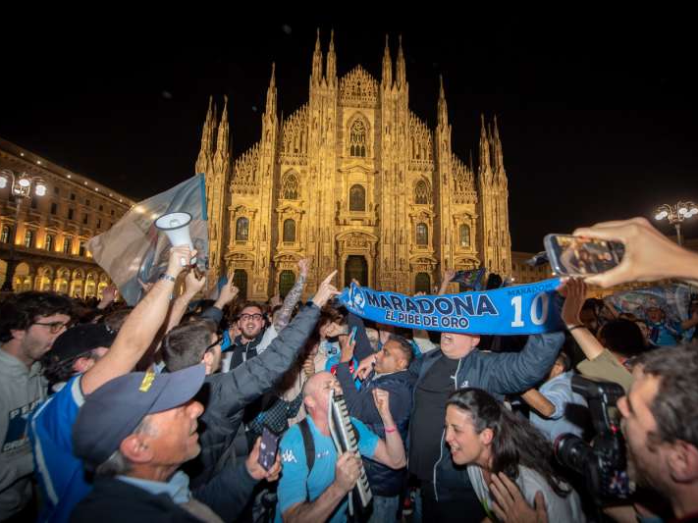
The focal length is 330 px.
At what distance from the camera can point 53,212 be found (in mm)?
33889

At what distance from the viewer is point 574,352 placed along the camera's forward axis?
4.07 m

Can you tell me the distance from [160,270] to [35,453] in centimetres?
249

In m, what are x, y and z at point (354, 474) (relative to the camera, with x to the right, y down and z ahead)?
(0.04, 1.27, 1.95)

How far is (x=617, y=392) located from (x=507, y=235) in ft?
86.5

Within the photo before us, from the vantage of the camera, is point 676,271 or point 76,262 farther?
point 76,262

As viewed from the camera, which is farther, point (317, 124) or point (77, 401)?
point (317, 124)

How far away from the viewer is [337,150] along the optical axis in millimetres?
25692

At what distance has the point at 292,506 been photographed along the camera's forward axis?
197 cm

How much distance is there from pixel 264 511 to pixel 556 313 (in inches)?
122

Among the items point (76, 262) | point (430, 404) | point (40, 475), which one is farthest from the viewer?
point (76, 262)

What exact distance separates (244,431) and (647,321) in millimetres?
6338

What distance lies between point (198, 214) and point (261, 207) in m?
20.5

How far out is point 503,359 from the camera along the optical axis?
2.63 m

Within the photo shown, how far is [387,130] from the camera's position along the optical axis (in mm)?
24981

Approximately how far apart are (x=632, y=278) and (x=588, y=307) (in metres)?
6.48

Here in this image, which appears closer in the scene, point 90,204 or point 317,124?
point 317,124

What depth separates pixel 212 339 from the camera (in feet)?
8.71

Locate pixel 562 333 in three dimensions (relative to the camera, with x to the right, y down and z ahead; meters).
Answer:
(1.56, 0.52, 2.33)

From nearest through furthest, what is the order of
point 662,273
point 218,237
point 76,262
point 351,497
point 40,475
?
point 662,273
point 40,475
point 351,497
point 218,237
point 76,262

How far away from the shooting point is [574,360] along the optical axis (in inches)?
159

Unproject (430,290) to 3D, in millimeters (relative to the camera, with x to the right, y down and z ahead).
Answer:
(6155, 2189, 24327)

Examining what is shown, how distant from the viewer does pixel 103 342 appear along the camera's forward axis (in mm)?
2600
